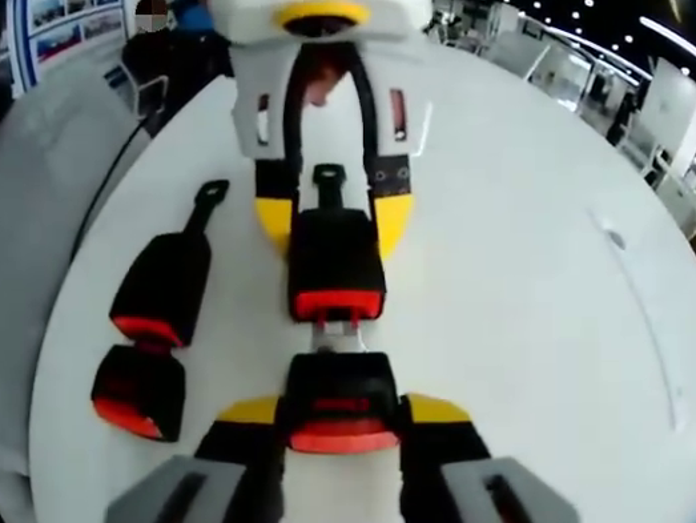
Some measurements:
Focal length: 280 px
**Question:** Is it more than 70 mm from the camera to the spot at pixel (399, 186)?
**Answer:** Yes

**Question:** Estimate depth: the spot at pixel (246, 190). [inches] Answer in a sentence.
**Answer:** The spot at pixel (246, 190) appears at a camera distance of 8.9 in.

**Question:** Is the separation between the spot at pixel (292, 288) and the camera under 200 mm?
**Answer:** Yes

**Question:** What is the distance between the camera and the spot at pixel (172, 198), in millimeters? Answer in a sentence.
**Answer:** The spot at pixel (172, 198) appears at a camera distance of 221 mm.

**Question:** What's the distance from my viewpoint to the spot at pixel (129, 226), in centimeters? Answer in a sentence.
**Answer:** In this image, the depth of the spot at pixel (129, 226) is roughly 19.8 cm.

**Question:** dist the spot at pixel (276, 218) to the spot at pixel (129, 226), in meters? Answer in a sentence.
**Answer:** The vector from the spot at pixel (276, 218) to the spot at pixel (129, 226) has a length of 0.163 m.

